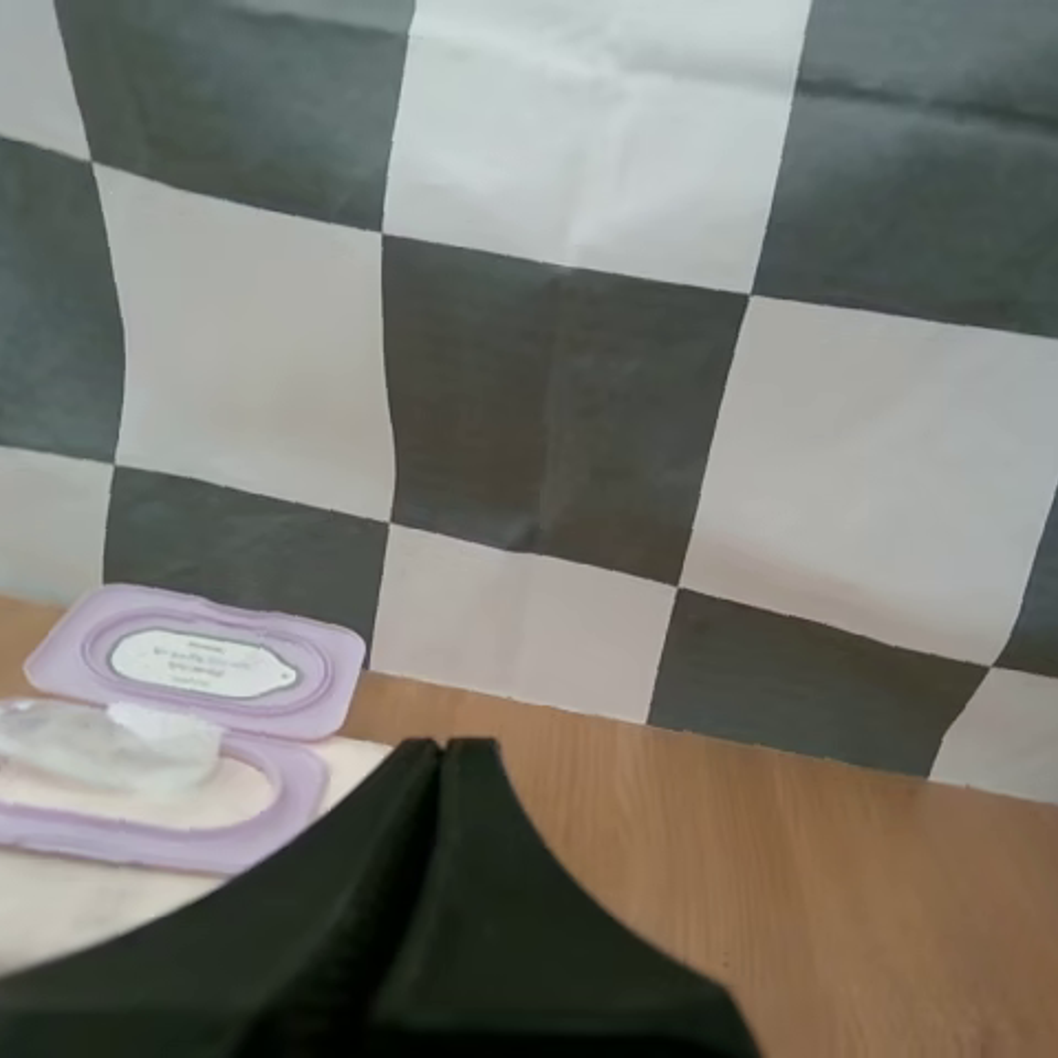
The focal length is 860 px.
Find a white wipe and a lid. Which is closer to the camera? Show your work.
White wipe: at (117, 748), depth ≈ 25.7 cm
Lid: at (265, 673), depth ≈ 32.1 cm
Compare the depths: 25.7 < 32.1
Closer: white wipe
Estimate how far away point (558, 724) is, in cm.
45.7
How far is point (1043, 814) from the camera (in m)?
0.450
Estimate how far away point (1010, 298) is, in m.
0.357
